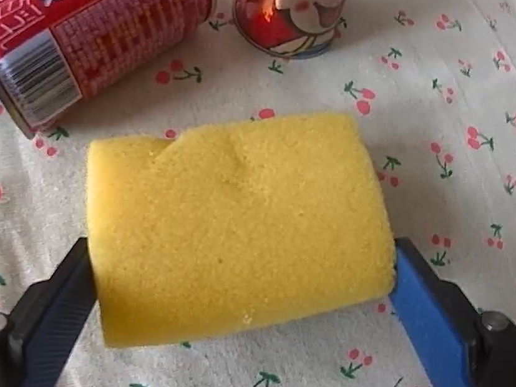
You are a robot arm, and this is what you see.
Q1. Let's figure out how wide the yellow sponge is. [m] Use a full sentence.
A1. To grasp the yellow sponge, the gripper must open about 0.057 meters.

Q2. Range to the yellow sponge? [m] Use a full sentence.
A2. Seen from the camera, the yellow sponge lies at a depth of 0.097 meters.

